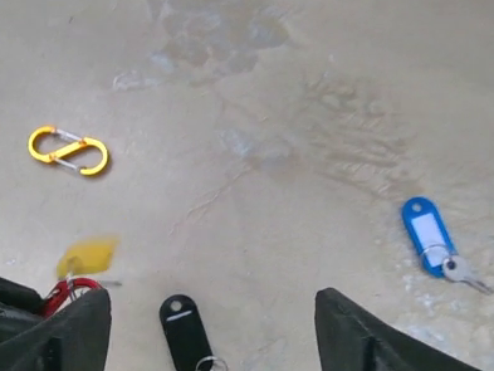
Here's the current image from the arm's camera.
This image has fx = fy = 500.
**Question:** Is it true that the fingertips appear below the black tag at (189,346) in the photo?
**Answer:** No.

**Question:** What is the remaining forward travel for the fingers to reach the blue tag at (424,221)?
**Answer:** 10.9 centimeters ahead.

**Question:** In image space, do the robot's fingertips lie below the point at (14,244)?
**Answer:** Yes.

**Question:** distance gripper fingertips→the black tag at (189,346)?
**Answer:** Estimated at 13.2 centimeters.

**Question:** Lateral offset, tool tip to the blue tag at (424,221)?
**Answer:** It's 12.2 centimeters right.

